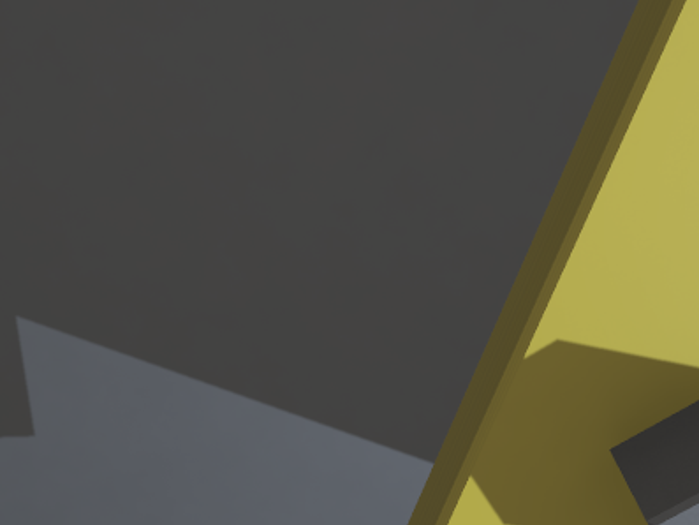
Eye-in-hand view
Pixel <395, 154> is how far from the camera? 98 centimeters
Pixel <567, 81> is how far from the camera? 95 centimeters
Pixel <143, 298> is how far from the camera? 104 centimeters
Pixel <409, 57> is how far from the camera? 95 centimeters
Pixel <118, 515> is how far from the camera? 111 centimeters
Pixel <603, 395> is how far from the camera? 18 centimeters
